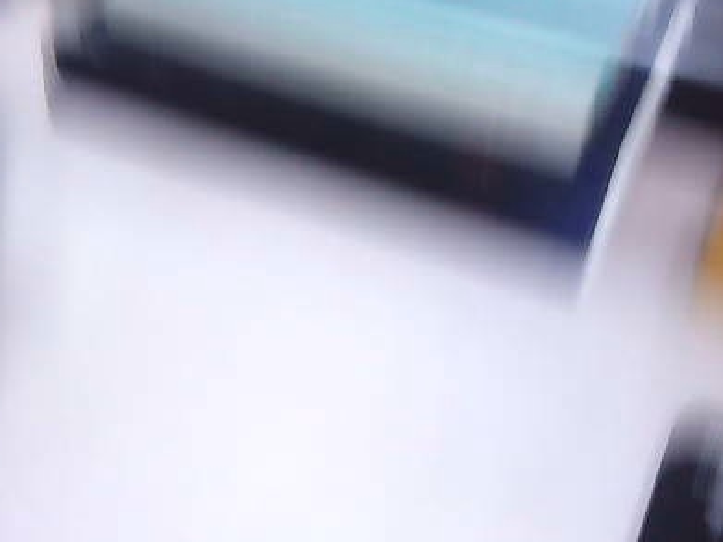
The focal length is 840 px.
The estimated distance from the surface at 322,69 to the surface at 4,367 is 19.7 centimeters.
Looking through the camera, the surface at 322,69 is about 40.4 centimeters away.
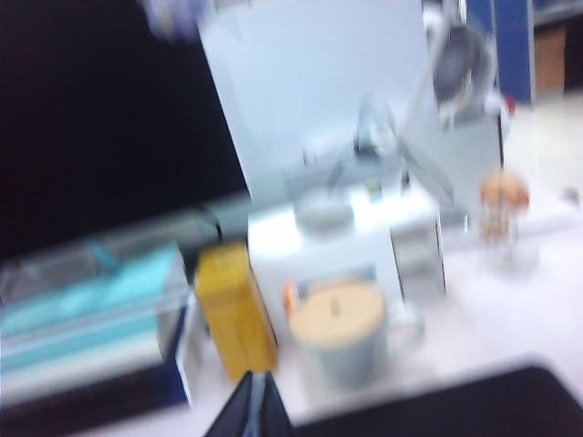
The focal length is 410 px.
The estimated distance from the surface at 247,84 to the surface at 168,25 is 18.5 centimeters.
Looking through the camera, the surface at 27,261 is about 51.8 centimeters away.
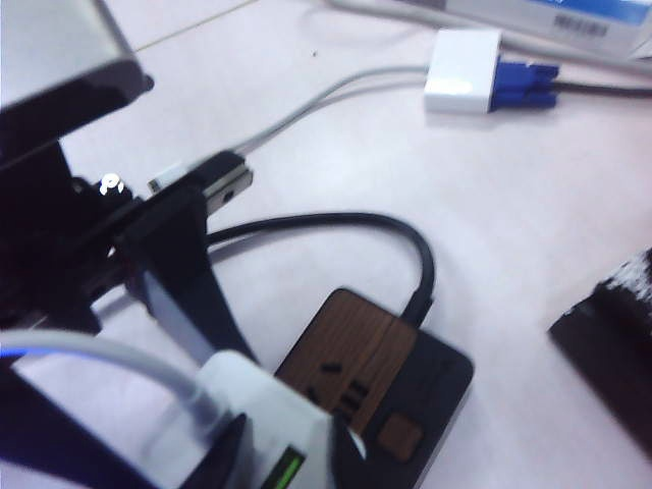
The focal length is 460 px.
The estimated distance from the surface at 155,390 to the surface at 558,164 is 25.5 centimeters.
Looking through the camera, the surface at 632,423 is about 18.6 centimeters away.
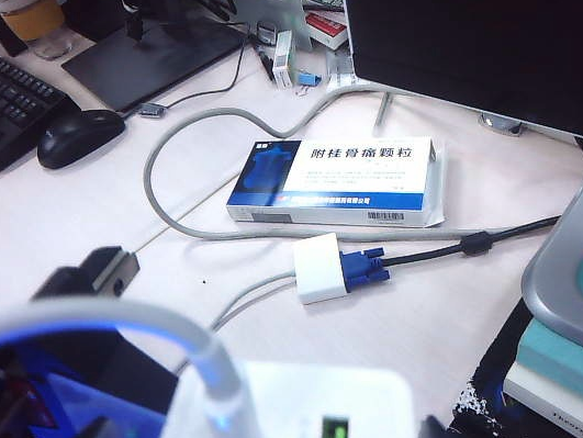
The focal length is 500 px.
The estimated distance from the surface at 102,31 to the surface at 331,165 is 60.6 centimeters.
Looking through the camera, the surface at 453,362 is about 35.3 centimeters away.
